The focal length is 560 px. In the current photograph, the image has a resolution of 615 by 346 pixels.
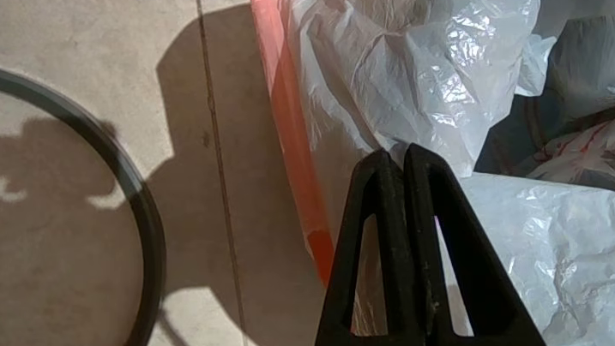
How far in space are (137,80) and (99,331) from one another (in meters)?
0.166

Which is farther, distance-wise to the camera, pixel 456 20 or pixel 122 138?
pixel 122 138

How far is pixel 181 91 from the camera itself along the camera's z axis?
0.384m

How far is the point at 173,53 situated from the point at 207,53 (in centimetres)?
2.2

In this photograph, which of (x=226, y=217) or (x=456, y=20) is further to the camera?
(x=226, y=217)

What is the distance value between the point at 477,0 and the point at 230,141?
0.856 ft

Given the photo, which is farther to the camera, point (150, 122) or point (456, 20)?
point (150, 122)

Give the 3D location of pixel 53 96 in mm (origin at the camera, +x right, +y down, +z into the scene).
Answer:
(-158, -48, 365)

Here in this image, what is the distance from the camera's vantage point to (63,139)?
369 mm

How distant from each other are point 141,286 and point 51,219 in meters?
0.071

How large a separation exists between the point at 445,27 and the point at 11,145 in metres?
0.309

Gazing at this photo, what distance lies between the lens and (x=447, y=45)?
146mm

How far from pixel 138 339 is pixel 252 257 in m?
0.091

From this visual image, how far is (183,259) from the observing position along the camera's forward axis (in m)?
0.383

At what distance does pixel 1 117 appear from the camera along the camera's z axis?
362 mm

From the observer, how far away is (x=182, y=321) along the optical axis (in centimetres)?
38.2

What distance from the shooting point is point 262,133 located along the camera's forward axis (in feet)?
1.297

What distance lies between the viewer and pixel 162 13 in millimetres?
383

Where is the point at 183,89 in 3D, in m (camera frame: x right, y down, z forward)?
(-0.082, -0.056, 0.385)

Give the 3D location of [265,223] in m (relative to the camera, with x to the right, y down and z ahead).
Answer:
(-0.029, 0.035, 0.394)

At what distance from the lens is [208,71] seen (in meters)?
0.389
